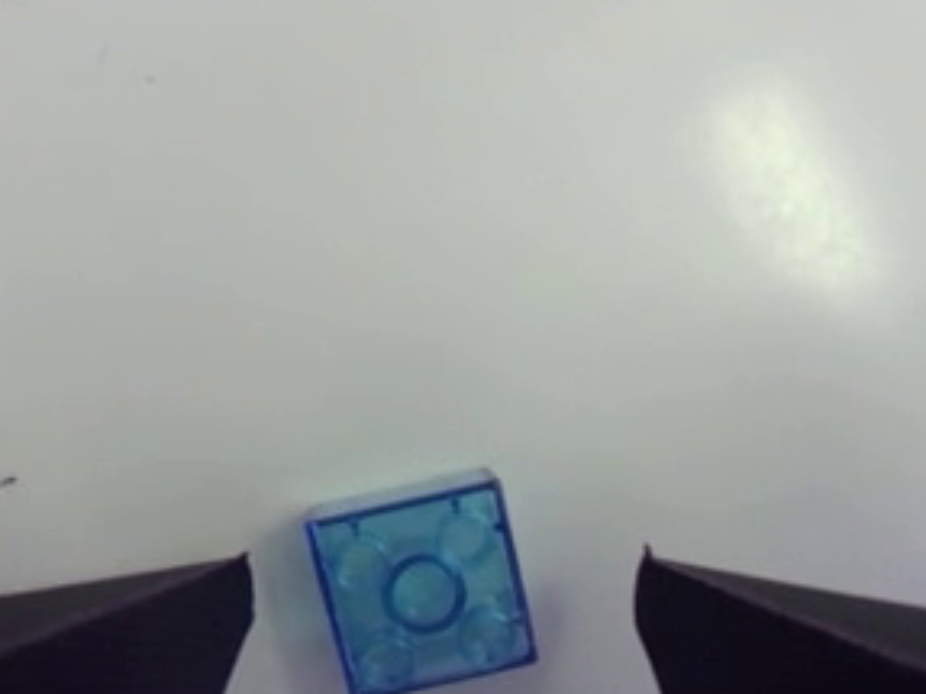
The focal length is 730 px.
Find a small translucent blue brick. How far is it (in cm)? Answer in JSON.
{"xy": [417, 566], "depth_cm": 11.1}
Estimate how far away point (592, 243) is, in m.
0.13
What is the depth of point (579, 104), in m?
0.13
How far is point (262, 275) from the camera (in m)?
0.13
